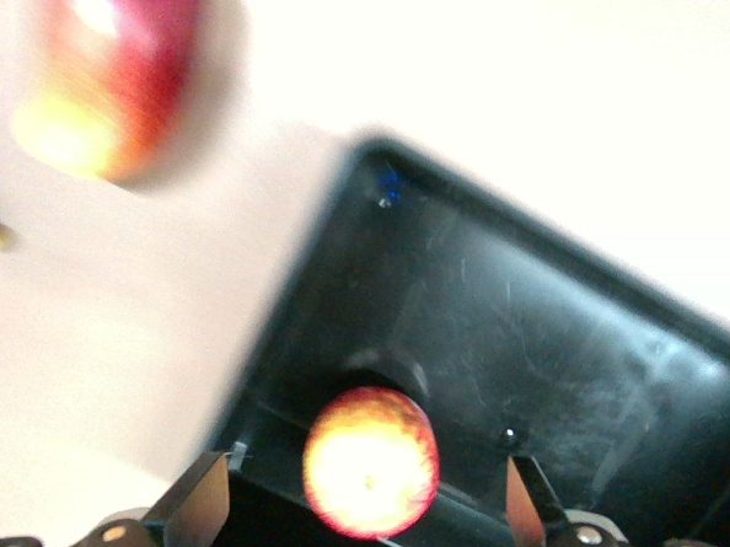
Question: Quick check: fingertips to the apple at pixel (370, 455), along the approach axis, how far? Answer in m. No need to be exact.
Answer: Estimated 0.06 m.

